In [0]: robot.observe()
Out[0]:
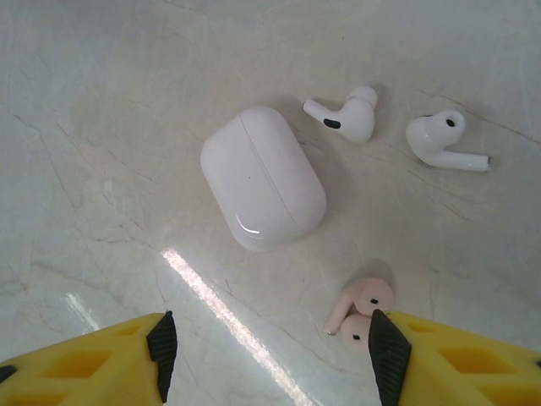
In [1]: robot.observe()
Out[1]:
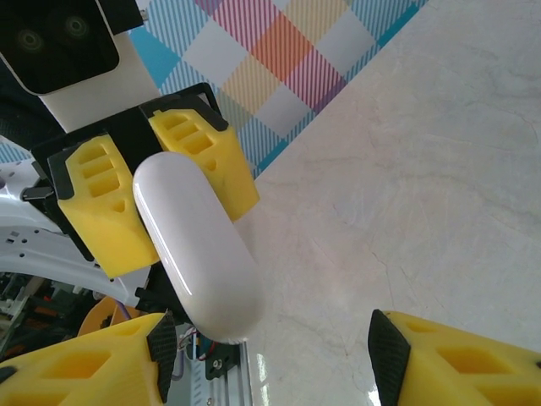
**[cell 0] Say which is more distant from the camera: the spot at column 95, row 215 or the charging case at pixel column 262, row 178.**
the spot at column 95, row 215

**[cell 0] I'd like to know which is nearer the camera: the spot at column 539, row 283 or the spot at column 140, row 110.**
the spot at column 539, row 283

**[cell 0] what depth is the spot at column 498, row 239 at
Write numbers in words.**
twelve centimetres

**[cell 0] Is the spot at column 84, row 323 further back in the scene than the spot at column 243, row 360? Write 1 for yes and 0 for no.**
1

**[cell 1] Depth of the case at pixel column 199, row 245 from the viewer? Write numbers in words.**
nine centimetres

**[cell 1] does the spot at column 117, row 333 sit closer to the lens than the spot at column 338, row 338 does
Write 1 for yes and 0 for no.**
1

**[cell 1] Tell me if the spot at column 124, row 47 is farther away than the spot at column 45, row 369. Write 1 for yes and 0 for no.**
1

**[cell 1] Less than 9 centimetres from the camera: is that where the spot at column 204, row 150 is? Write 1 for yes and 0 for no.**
0

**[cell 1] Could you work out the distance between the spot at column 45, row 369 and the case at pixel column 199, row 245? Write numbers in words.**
four centimetres

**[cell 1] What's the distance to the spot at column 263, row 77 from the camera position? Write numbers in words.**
sixty-four centimetres

